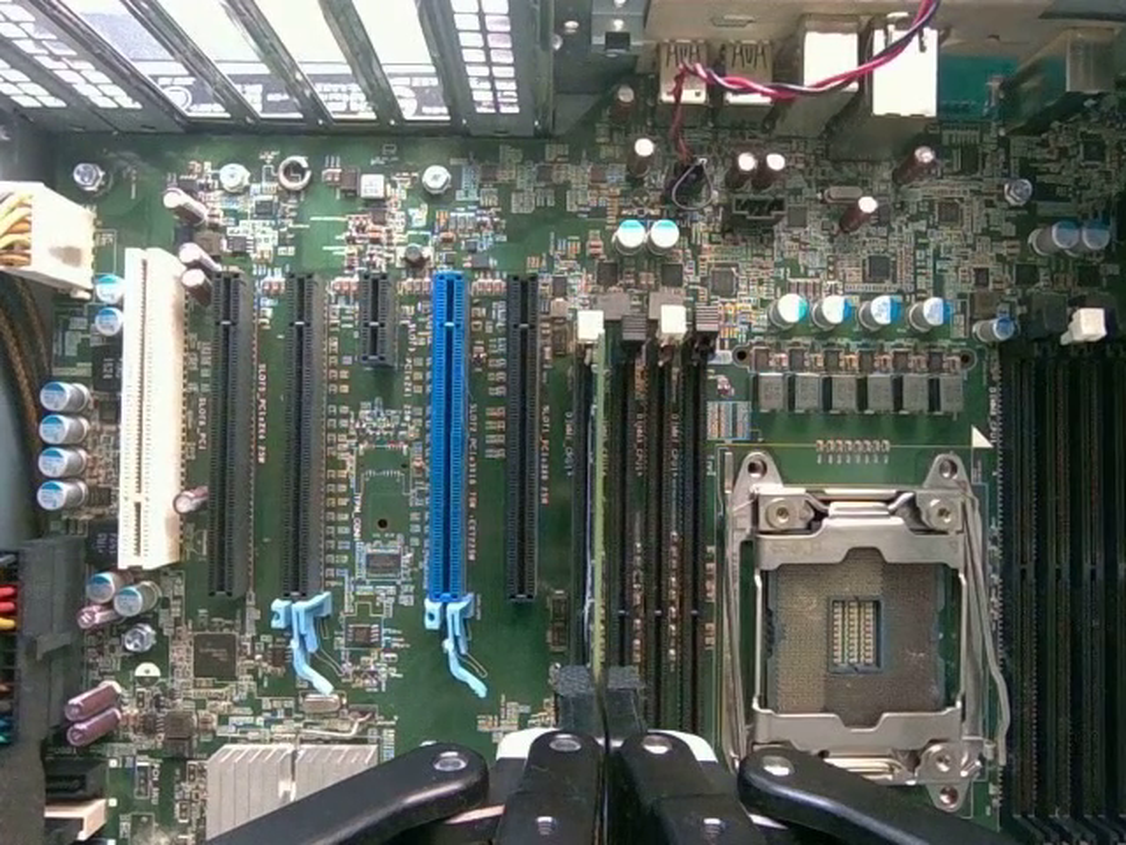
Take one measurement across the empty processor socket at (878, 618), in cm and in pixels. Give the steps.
Actual size: about 7.3 cm
Edges: (730, 617), (978, 620)
Size in pixels = sqrt((978 - 730)^2 + (620 - 617)^2) = 248 px
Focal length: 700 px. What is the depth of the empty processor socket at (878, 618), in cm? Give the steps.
Depth = focal length * actual size / size in pixels = 700 * 7.3 / 248 = 20.6 cm
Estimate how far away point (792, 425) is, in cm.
20.3
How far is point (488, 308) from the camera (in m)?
0.202
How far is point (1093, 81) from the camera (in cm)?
18.3
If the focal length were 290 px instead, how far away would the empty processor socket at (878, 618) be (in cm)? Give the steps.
Depth = focal length * actual size / size in pixels = 290 * 7.3 / 248 = 8.5 cm
